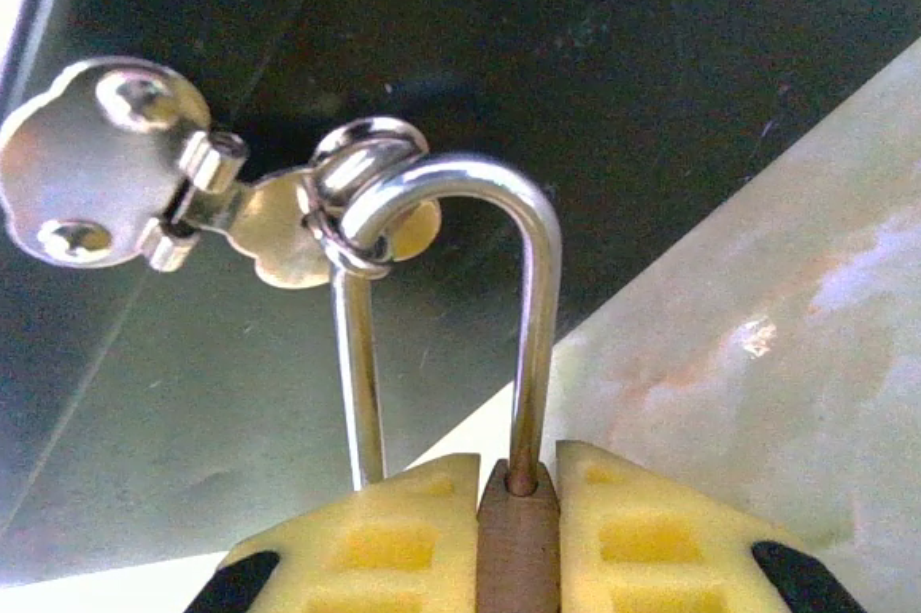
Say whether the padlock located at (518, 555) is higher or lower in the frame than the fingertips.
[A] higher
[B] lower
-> B
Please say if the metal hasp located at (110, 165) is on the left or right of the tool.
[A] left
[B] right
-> A
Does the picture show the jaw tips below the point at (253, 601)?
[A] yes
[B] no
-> B
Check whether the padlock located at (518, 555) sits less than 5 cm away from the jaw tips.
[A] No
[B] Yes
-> B
